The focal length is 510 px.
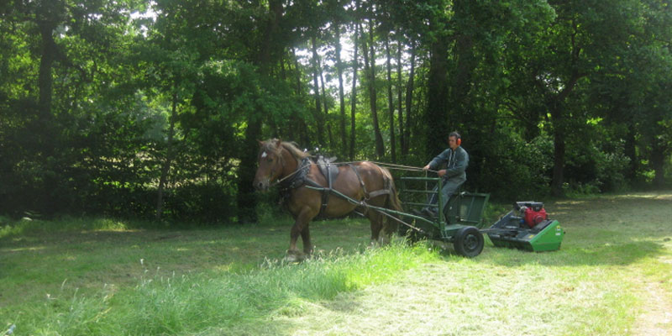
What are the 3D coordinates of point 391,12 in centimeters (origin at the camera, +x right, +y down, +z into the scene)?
(156, -442, 1454)

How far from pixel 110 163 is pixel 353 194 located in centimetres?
931

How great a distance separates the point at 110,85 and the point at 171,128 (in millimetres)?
2895

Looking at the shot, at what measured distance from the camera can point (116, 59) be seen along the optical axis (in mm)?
13016

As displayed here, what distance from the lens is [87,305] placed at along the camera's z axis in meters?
4.50

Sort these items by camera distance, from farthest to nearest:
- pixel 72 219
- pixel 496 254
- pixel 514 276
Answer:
pixel 72 219 > pixel 496 254 > pixel 514 276

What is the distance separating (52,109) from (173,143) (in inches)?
150

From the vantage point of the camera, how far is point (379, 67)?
21.3 m

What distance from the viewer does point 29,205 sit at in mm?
14328

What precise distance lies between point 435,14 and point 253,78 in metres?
5.02

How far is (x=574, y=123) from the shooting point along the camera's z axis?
21125 millimetres

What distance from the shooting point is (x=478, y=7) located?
14031 millimetres

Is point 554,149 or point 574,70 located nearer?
point 574,70

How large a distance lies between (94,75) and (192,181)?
5.49 meters

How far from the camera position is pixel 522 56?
19.5 meters

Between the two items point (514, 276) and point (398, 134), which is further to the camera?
point (398, 134)

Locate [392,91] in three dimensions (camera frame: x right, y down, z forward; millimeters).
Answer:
(2579, -3496, 23312)

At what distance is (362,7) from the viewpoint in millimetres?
15578

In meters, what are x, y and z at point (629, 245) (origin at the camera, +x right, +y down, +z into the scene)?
(5.40, 1.43, 9.42)

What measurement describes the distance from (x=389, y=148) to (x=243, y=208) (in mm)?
12478

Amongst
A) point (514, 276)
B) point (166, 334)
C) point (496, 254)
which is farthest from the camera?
point (496, 254)

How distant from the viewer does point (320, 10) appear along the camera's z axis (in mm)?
15492

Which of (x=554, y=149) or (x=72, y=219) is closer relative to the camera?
(x=72, y=219)
